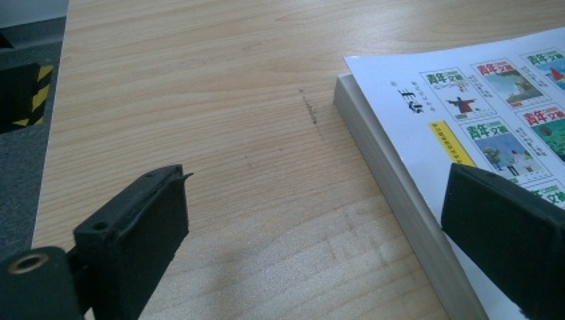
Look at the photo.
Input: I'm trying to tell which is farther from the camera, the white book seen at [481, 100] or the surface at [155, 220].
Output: the white book seen at [481, 100]
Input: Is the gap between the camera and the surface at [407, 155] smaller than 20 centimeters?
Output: yes
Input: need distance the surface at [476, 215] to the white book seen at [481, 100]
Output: 10 centimeters
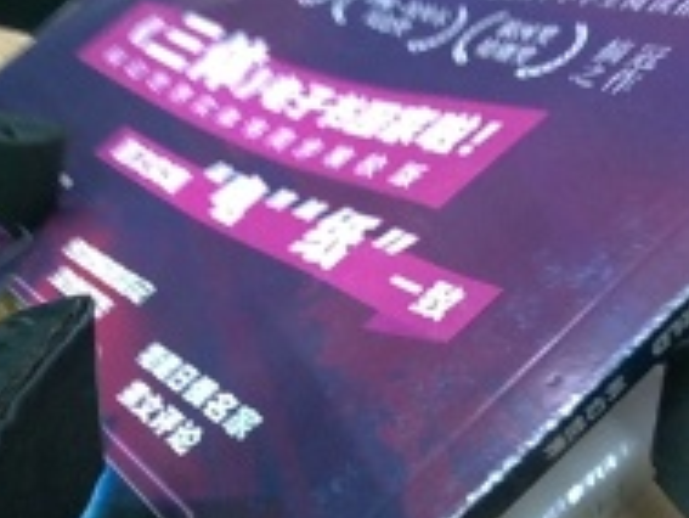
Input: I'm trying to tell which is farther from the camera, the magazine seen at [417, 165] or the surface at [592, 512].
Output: the magazine seen at [417, 165]
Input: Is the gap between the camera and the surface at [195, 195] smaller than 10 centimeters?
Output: no
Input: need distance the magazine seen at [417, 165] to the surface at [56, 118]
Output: 10 centimeters
